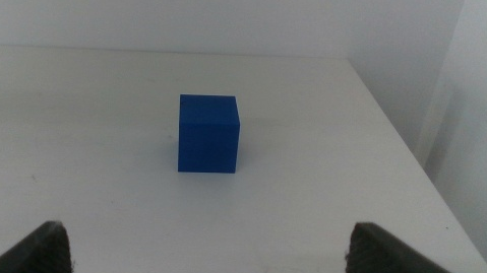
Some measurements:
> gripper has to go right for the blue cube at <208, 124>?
yes
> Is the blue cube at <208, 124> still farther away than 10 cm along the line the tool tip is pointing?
yes
